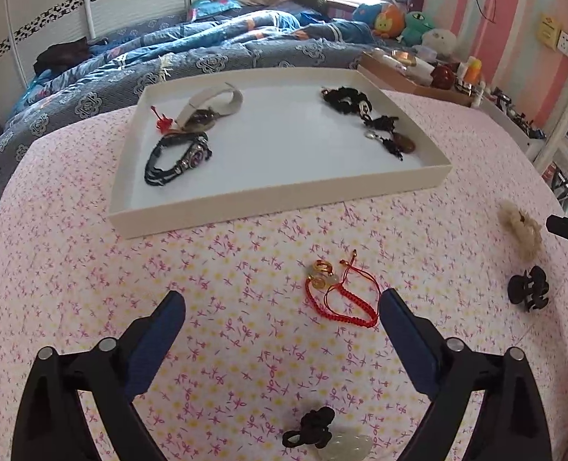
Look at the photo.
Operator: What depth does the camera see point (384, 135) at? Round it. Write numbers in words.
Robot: Twenty-nine centimetres.
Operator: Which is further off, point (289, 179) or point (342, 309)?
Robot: Point (289, 179).
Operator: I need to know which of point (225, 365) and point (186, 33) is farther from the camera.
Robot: Point (186, 33).
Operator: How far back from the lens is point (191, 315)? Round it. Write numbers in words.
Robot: Fifteen centimetres.
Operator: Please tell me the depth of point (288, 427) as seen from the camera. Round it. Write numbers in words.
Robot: Twelve centimetres.
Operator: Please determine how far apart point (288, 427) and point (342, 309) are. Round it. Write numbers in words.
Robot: Nine centimetres.
